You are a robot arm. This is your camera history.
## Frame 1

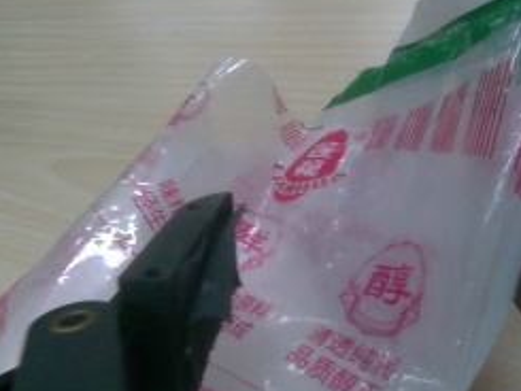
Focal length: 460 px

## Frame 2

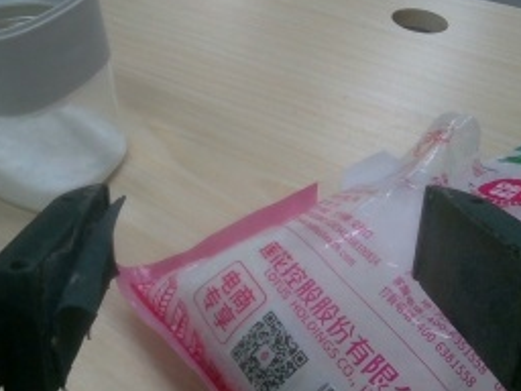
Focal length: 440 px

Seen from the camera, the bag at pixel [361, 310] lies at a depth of 139 mm.
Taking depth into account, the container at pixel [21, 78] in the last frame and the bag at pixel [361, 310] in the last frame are 153 mm apart.
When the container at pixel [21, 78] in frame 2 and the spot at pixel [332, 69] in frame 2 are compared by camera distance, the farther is the spot at pixel [332, 69] in frame 2.
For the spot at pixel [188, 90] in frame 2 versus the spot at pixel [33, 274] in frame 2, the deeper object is the spot at pixel [188, 90] in frame 2.
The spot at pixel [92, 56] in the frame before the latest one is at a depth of 302 mm.
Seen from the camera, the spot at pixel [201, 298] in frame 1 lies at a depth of 80 mm.
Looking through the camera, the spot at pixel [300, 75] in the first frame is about 230 mm away.
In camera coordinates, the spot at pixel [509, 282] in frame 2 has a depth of 74 mm.
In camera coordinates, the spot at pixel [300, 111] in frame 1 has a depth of 213 mm.
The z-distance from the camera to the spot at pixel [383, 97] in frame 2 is 327 mm.
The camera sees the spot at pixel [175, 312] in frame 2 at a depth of 176 mm.
